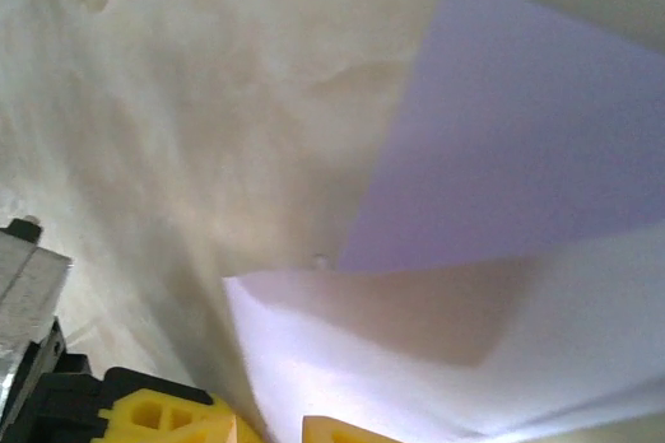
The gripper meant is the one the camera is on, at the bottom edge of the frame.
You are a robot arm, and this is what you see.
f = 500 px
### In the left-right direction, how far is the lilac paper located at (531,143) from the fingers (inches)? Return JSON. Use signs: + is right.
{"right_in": 1.7}

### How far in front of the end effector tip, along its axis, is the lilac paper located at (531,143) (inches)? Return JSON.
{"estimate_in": 0.5}

